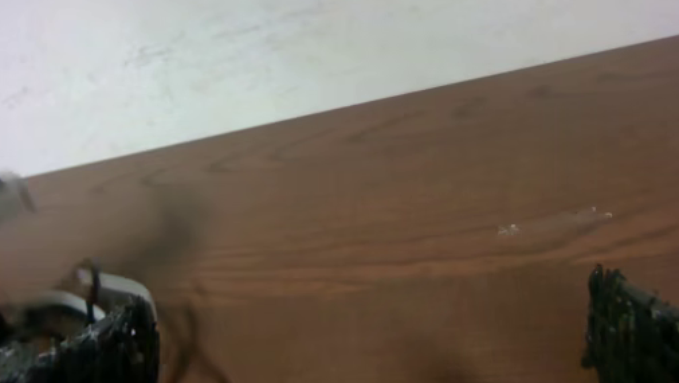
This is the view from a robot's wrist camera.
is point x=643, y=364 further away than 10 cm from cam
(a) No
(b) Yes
(a) No
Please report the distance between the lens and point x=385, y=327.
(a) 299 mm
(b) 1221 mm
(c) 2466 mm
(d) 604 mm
(a) 299 mm
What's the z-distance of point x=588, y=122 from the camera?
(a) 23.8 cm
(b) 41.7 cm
(b) 41.7 cm
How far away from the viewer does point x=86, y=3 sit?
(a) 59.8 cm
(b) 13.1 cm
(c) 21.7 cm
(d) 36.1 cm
(a) 59.8 cm
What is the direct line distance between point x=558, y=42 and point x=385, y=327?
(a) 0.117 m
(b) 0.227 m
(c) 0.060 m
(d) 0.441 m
(d) 0.441 m
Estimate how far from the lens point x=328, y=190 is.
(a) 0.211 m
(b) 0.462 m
(b) 0.462 m
